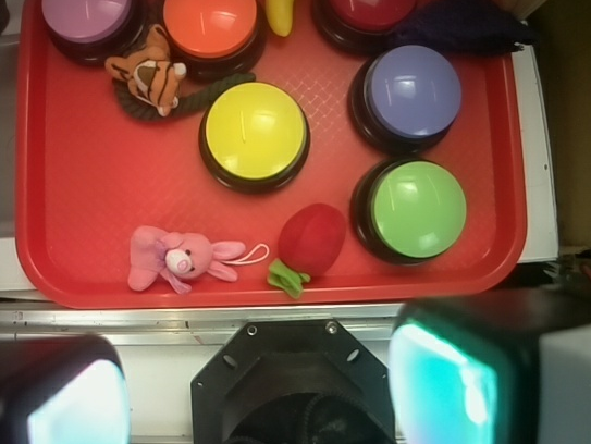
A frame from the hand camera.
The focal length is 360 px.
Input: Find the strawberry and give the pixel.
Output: <311, 238>
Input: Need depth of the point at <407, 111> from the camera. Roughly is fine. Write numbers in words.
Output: eleven inches
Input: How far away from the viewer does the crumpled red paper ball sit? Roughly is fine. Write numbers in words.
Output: no crumpled red paper ball in view
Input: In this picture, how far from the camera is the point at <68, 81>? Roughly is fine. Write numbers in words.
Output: eleven inches
